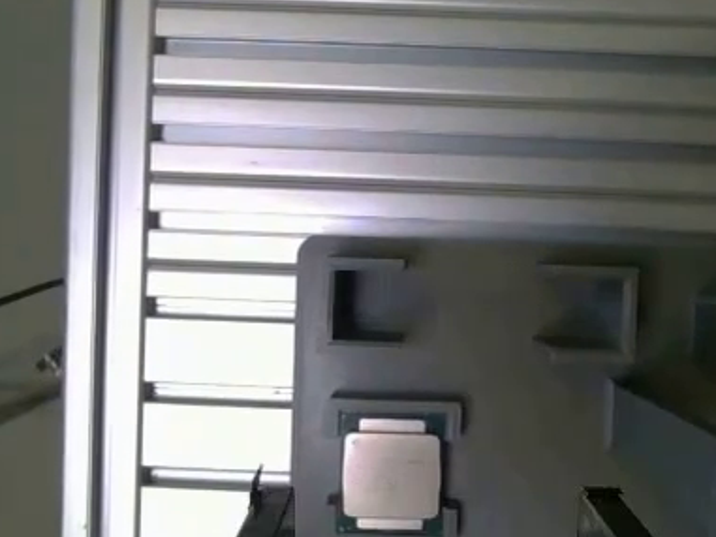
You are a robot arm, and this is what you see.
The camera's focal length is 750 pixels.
From where this photo was taken, how far away is the spot at pixel (267, 432) in centimeters? Leave out the unit.
34.3

Give an estimate of the distance between the spot at pixel (451, 147) and the spot at pixel (149, 389). (Unit: centimeters) Leave out the unit.
17.9

Where along the depth axis is the spot at pixel (523, 220), counting from the camera in centimeters? Leave out the unit.
33.7

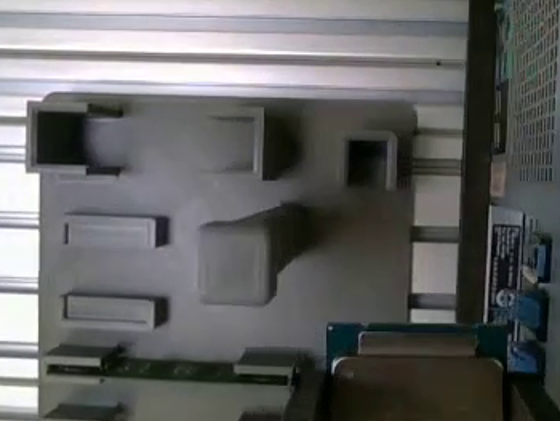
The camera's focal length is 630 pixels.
From where this photo was taken, how far away is the spot at pixel (362, 280) in centimeters? Leave out the unit.
36.5

Give an estimate of the distance between the spot at pixel (284, 348) and the spot at pixel (493, 175). (Unit: centimeters) Leave out the unit.
15.6

Where along the depth axis is the spot at pixel (284, 348), counting from the camera in centimeters? Leave out the unit.
37.5

